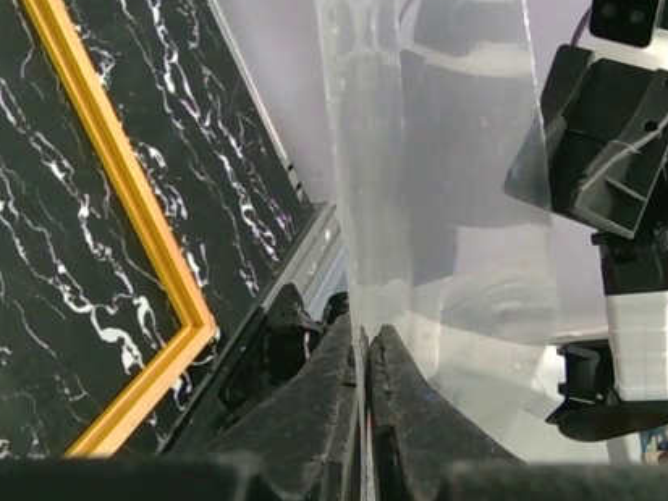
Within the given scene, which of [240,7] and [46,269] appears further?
[240,7]

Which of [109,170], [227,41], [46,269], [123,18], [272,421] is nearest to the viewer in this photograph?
[272,421]

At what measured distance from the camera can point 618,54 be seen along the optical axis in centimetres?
42.6

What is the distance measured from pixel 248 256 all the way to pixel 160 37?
24.8cm

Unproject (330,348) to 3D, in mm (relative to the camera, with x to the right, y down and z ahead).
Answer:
(0, 16, 118)

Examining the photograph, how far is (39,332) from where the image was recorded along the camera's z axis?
0.53 meters

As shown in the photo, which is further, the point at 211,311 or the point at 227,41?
the point at 227,41

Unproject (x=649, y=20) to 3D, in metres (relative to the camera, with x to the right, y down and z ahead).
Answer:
(0.189, -0.138, 0.404)

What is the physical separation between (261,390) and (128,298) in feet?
0.67

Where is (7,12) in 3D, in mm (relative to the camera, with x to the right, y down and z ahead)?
(-252, -185, 550)

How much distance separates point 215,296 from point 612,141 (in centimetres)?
45.1

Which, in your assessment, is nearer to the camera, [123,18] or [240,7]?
[123,18]

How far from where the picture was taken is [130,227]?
0.63 m

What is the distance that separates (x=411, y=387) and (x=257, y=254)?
2.361 feet

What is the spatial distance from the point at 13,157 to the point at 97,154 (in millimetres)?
87

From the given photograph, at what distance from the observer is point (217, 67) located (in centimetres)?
80.7

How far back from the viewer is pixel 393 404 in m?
0.09

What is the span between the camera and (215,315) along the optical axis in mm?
718

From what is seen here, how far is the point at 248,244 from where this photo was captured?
79.6 centimetres

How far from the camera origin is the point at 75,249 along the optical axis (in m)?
0.57

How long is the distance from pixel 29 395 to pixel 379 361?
1.524 feet

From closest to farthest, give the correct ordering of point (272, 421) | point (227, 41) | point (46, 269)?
point (272, 421), point (46, 269), point (227, 41)

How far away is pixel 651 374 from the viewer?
580mm
